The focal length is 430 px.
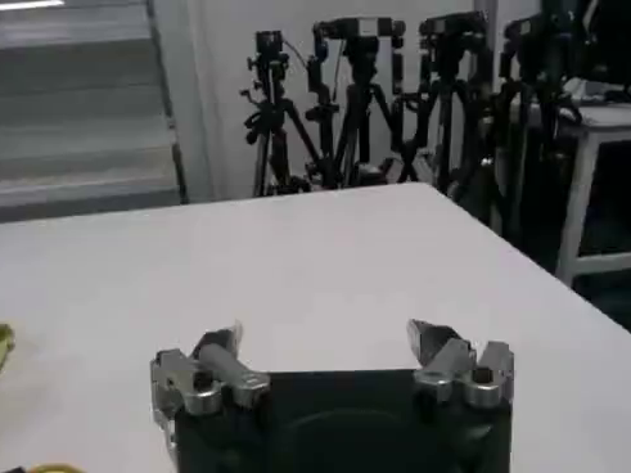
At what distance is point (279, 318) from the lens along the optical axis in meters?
0.377

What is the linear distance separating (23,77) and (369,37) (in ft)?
3.458

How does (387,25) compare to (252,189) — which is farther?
(252,189)

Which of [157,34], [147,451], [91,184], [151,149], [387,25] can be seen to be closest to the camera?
[147,451]

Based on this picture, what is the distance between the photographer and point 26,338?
371 mm

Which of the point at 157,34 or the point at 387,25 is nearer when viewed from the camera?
the point at 157,34

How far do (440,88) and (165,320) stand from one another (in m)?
1.153

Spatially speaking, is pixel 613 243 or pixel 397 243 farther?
pixel 613 243

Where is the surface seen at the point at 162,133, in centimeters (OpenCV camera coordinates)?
(-50.4, -34.0, 141.0)

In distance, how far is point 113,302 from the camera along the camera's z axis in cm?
42.0

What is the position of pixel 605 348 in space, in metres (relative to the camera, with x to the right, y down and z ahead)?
(0.215, 0.083, 0.309)

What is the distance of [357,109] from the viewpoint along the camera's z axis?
4.108 feet

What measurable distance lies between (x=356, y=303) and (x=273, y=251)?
15.3 centimetres

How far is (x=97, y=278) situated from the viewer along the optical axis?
1.544ft

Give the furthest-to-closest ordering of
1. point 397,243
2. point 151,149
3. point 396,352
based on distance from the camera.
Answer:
point 151,149 → point 397,243 → point 396,352

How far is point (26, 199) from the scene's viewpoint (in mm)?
1068

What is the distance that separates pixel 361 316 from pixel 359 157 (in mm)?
1034

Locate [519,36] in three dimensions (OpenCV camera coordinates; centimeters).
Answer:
(62.4, -60.9, 129.5)

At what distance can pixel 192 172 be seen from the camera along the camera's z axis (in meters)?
1.180

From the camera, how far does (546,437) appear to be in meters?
0.243

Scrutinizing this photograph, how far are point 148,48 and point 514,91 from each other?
45.05 inches

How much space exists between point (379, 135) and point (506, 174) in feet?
1.403

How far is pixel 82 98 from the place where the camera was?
134.6 centimetres
